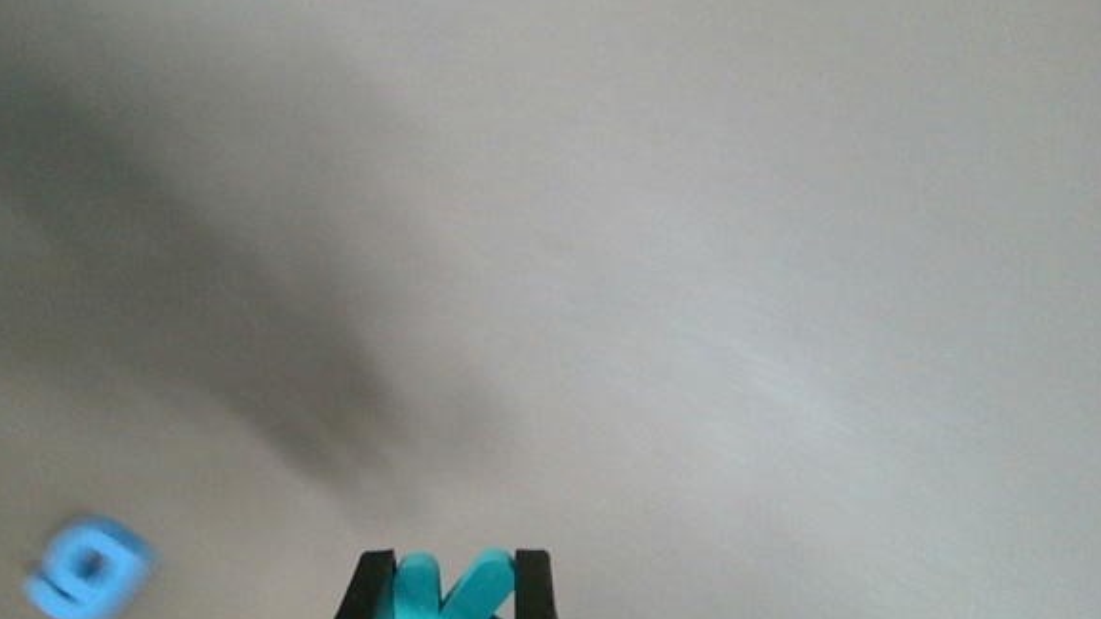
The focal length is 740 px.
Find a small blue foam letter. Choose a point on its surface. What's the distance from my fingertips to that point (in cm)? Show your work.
Where the fingertips would meet: at (454, 587), depth ≈ 16.4 cm
Small blue foam letter: at (94, 568), depth ≈ 23.0 cm
Forward = object depth - fingertip depth = 23.0 - 16.4 = 6.6 cm
Right of the fingertips ≈ -11.8 cm
Down from the fingertips ≈ 1.9 cm
Straight-line distance = √(forward² + right² + down²) = √(6.6² + (-11.8)² + 1.9²) = 13.7 cm
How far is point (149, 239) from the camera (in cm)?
22.3
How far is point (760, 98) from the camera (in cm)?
22.9
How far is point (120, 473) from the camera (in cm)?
23.2
